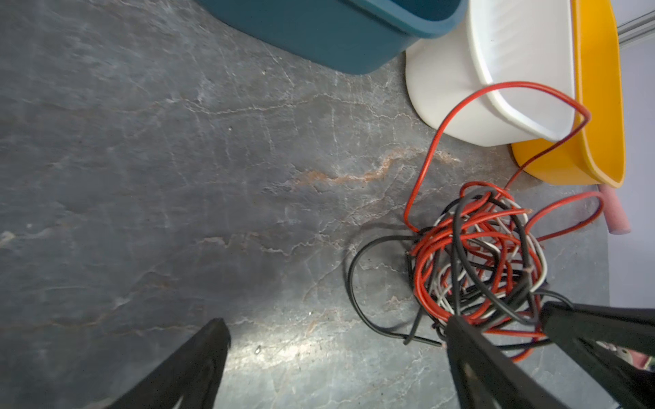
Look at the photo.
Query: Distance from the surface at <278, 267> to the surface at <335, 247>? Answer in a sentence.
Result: The direct distance between the surface at <335, 247> and the surface at <278, 267> works out to 3.9 centimeters.
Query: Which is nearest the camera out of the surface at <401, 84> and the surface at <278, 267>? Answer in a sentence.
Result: Of the two, the surface at <401, 84> and the surface at <278, 267>, the one nearest the camera is the surface at <278, 267>.
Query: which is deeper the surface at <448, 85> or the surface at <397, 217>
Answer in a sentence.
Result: Comparing the surface at <397, 217> and the surface at <448, 85>, the more distant object is the surface at <397, 217>.
